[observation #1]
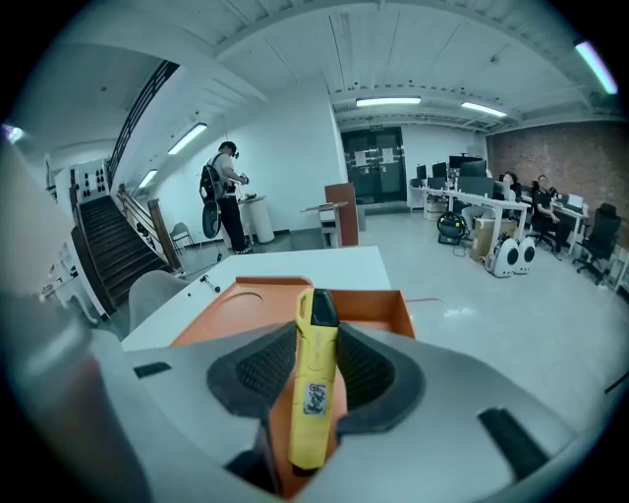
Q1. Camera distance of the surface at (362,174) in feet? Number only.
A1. 13.9

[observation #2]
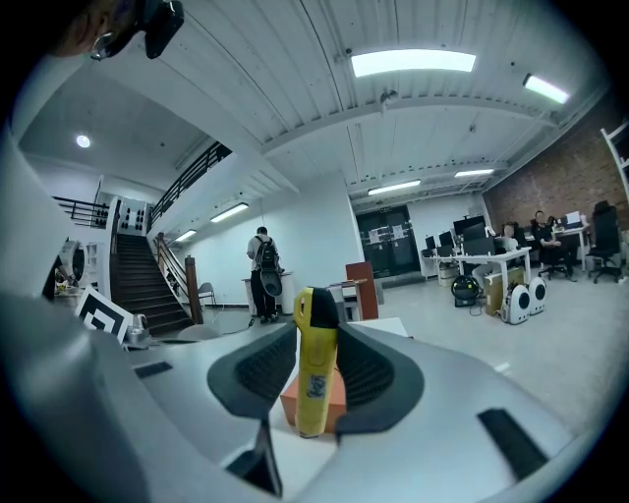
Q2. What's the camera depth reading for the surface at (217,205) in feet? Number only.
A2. 10.6

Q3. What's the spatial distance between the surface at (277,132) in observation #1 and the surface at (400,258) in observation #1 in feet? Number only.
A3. 9.3

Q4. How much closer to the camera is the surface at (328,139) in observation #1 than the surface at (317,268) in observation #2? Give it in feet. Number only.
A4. 3.0

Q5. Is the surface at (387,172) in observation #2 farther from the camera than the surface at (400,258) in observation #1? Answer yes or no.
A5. yes

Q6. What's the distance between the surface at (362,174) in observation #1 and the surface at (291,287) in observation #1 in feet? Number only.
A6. 16.2

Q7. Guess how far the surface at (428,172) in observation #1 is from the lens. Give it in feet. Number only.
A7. 11.8

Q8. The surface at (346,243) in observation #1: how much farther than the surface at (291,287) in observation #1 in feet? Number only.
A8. 7.3

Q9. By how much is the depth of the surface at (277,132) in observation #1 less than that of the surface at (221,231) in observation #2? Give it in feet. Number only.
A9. 5.7

